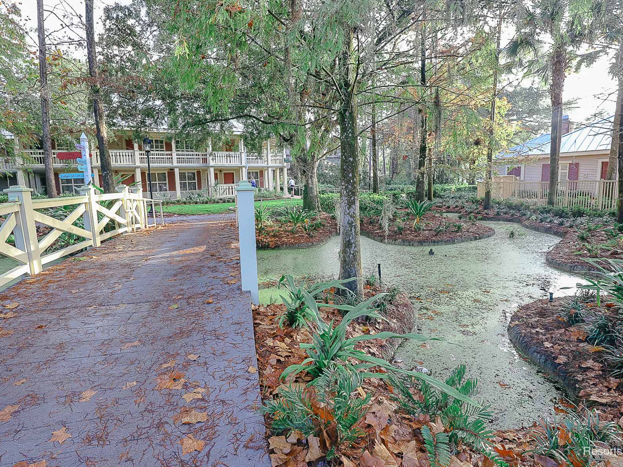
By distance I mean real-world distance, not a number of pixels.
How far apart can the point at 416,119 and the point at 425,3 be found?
149 inches

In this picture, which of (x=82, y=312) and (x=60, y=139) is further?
(x=60, y=139)

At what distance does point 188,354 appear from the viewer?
249 centimetres

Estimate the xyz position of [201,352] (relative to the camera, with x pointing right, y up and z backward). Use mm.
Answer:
(-786, -854, -2513)

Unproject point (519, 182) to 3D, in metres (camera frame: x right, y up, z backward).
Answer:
(8.32, 2.03, -14.40)

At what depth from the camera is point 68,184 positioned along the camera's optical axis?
21.5 metres

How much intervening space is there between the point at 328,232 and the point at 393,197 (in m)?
7.07

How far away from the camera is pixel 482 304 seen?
4.69 metres

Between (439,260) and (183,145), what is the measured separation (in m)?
19.1

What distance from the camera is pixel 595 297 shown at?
3.97 m

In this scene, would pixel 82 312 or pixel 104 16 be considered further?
pixel 104 16

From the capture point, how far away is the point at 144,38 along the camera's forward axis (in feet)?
39.6

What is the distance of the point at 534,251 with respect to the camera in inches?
305

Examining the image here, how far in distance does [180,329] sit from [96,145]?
21484 mm

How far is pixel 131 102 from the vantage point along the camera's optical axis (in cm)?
1215

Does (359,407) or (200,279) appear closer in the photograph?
(359,407)

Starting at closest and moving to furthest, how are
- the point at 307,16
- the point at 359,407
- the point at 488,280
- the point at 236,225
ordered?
the point at 359,407, the point at 307,16, the point at 488,280, the point at 236,225

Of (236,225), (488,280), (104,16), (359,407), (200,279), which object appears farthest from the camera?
(104,16)

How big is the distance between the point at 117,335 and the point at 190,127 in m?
9.44

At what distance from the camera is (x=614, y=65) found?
21.7 ft

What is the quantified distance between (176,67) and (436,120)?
10.5ft

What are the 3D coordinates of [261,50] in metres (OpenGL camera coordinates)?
(-0.68, 2.47, -4.77)

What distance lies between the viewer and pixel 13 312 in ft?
10.8
